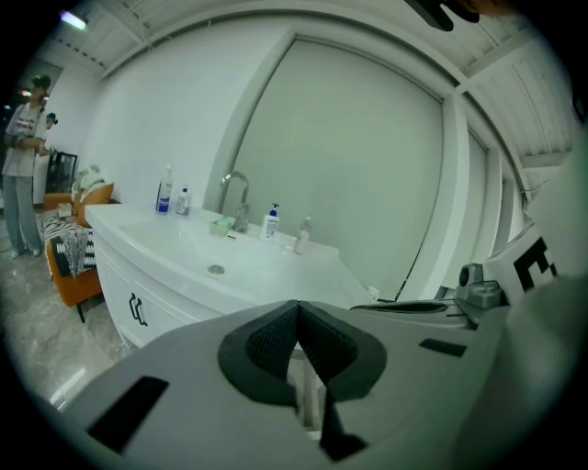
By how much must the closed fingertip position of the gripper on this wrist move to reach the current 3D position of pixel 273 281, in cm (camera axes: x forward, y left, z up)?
(37.9, 8.9, -12.2)

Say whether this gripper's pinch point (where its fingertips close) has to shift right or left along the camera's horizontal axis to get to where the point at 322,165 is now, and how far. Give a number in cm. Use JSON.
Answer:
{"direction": "right", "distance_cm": 15.5}

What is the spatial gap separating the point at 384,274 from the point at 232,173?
115.4 centimetres

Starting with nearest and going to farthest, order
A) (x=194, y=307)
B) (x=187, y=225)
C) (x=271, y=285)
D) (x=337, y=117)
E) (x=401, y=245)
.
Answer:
(x=194, y=307), (x=271, y=285), (x=187, y=225), (x=337, y=117), (x=401, y=245)

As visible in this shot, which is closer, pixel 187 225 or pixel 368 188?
pixel 187 225

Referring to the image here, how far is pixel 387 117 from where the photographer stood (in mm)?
719

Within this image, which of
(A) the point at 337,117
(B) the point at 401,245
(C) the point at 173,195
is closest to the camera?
(C) the point at 173,195

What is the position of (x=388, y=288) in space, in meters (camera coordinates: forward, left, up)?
(0.954, -0.748, -0.446)

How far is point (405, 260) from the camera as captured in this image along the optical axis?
0.914 m

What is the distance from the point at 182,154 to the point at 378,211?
1268mm

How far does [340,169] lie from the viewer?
2.610 feet

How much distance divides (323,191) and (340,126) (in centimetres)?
46.1

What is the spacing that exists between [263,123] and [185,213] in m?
0.716

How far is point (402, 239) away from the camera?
881mm

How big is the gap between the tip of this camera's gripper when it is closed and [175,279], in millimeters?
240

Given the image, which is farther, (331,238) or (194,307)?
(331,238)

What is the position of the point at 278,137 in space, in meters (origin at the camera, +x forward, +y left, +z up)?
(0.757, 0.103, 0.601)

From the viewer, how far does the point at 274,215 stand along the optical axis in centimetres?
58.3

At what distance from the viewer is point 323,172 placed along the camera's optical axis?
798mm

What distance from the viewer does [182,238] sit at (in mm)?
518

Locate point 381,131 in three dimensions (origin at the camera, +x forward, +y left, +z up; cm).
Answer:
(74.3, -60.1, 71.2)

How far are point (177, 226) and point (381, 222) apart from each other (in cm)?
117.5

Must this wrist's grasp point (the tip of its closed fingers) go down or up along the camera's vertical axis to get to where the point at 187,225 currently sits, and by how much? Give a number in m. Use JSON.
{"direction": "up", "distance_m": 0.091}

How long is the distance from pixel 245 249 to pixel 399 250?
1.045 metres

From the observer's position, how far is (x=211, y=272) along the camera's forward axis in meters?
0.468

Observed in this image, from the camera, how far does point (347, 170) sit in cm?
79.6
